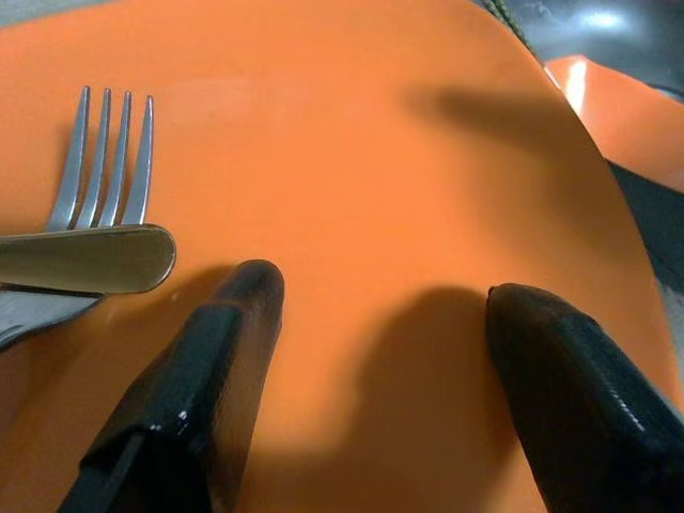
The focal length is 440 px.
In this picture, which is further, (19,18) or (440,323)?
(19,18)

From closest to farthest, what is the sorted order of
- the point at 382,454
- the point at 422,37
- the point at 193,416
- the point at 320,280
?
the point at 193,416, the point at 382,454, the point at 320,280, the point at 422,37

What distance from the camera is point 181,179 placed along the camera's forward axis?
4.90 inches

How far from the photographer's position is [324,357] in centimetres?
9.8

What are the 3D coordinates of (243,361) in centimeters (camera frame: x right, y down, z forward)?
(-1.7, 1.7, 7.0)

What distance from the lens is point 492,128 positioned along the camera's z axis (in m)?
0.139

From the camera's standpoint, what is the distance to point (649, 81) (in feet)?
1.710

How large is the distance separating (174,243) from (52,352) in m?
0.036

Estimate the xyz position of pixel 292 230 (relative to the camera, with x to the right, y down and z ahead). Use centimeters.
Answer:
(-1.5, -0.8, 11.9)

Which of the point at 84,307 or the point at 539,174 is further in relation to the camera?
the point at 539,174

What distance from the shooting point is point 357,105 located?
148 millimetres

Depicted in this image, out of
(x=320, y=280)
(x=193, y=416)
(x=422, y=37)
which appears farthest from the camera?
(x=422, y=37)

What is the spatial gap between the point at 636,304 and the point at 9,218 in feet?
0.528

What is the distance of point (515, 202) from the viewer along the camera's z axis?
12.5cm

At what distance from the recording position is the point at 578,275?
0.366 ft

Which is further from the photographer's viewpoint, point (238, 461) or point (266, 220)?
point (266, 220)

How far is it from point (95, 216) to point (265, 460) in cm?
7.9

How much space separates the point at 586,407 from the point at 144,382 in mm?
64

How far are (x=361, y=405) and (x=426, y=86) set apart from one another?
111 millimetres

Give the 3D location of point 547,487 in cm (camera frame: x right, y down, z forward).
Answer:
(3.3, 3.7, 7.0)

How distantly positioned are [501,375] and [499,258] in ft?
0.122

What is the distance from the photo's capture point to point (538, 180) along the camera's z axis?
12.8 cm

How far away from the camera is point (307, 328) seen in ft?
0.335
